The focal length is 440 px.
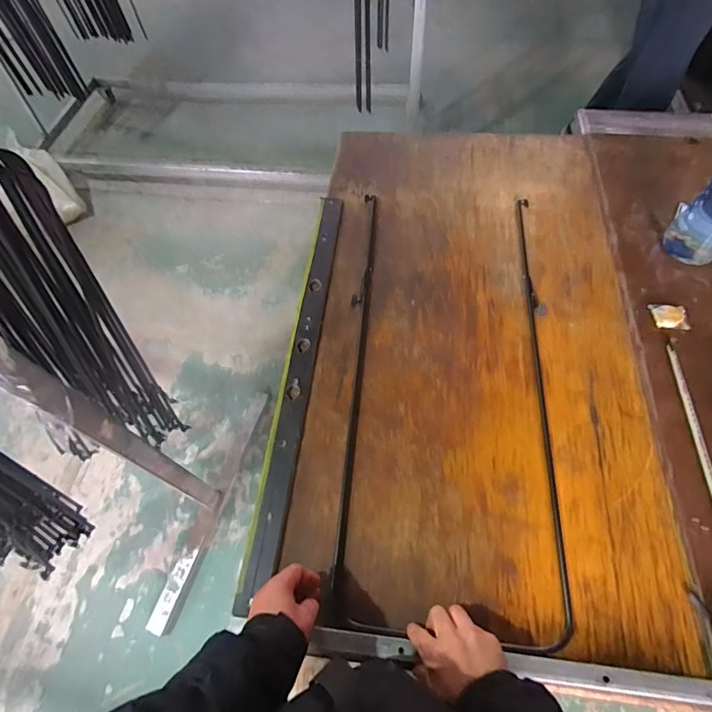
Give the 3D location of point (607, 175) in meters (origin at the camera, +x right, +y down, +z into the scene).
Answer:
(0.625, -0.447, 1.087)

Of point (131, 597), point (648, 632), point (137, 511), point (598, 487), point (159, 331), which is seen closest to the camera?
point (648, 632)

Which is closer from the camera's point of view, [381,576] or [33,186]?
[381,576]

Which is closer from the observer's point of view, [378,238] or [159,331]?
[378,238]

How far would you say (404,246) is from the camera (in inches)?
38.79

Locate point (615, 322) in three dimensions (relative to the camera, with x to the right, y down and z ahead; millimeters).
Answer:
(507, -65, 856)

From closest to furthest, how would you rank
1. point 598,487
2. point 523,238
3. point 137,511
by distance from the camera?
point 598,487 → point 523,238 → point 137,511

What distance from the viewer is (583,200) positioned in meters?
1.035

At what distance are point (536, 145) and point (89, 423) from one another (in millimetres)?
1225

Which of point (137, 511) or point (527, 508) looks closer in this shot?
point (527, 508)

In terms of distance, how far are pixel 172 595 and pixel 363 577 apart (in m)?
0.933

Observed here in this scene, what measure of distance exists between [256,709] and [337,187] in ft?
3.291

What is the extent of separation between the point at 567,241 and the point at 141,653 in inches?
61.95

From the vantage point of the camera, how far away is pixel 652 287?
0.894 meters

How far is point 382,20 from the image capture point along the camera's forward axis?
6.855ft

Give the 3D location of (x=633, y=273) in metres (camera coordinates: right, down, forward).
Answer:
(0.577, -0.171, 0.912)

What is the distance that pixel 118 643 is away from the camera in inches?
49.93

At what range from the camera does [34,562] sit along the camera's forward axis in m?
1.058

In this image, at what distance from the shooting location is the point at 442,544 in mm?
667

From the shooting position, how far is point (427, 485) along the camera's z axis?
714mm

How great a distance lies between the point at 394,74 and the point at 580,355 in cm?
199.1

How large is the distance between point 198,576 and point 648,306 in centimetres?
138.7

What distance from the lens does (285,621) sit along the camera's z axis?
49.8cm
